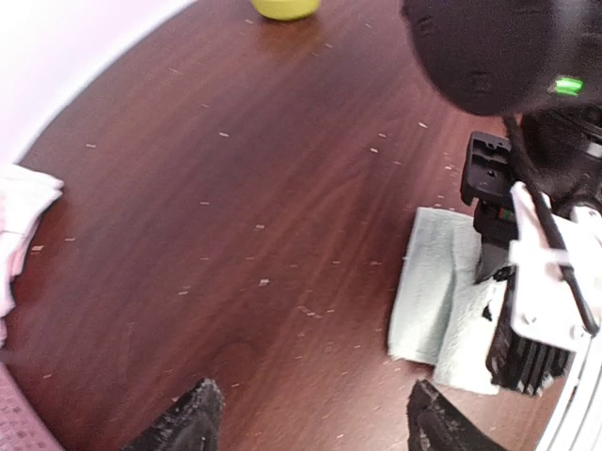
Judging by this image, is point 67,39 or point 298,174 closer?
point 298,174

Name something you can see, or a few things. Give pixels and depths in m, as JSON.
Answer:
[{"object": "green towel", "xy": [437, 301], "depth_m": 0.238}]

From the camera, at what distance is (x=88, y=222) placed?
0.277m

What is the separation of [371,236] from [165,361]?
7.96 inches

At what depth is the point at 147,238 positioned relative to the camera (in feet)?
0.881

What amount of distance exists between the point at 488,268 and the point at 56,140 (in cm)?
50.9

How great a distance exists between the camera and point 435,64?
0.274 feet

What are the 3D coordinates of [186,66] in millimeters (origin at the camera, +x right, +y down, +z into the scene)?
(-162, -224, 358)

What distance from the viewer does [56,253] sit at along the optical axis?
266 mm

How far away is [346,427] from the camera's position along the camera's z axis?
207 millimetres

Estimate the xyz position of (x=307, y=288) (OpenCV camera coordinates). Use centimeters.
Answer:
(-0.1, 4.3, 24.8)

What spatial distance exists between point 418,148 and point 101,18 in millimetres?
504

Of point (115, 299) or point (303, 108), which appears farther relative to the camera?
point (303, 108)

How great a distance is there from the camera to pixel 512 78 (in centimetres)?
6.2

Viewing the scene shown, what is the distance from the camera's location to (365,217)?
26.9cm

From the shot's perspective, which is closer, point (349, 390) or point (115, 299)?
point (349, 390)

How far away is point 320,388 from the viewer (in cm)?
22.0

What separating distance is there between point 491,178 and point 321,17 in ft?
1.270
